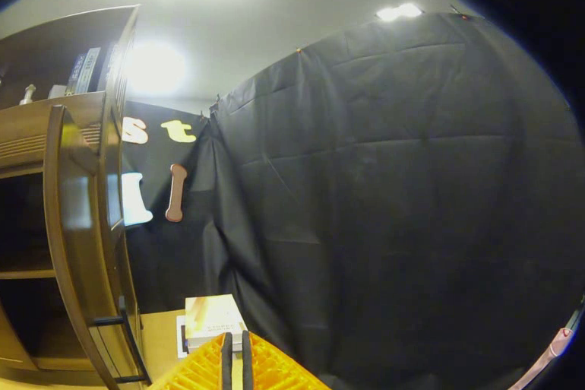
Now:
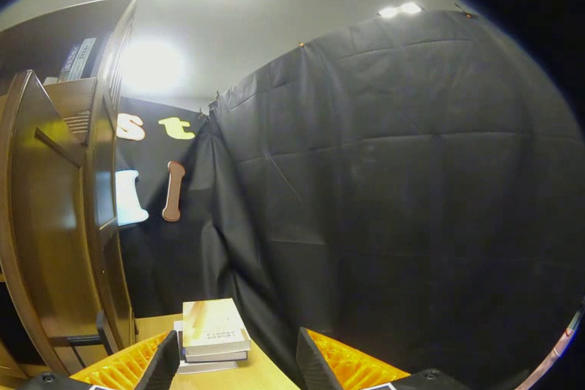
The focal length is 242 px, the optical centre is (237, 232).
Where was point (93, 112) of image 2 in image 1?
[103, 124]
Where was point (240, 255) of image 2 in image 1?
[240, 253]
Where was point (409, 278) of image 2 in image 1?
[399, 276]
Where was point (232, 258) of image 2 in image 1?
[232, 257]
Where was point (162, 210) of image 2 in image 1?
[165, 211]
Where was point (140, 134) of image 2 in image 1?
[143, 137]
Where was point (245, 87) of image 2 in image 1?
[244, 91]
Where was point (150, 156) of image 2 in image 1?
[153, 159]
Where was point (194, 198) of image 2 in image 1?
[196, 199]
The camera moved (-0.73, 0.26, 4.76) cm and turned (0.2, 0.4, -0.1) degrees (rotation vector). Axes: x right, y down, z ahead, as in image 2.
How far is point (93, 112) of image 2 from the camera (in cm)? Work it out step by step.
In image 1: (103, 124)
Lens distortion: too large to triangulate
Depth by eye ≈ 30.1 cm
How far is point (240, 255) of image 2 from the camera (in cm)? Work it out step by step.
In image 1: (240, 253)
Lens distortion: small
Without the rotation = (240, 253) rotated by (-0.2, -0.4, 0.1) degrees = (238, 254)
Shift in x = 238 - 240 = -2 px, too small to triangulate
Depth by eye ≈ 125.4 cm
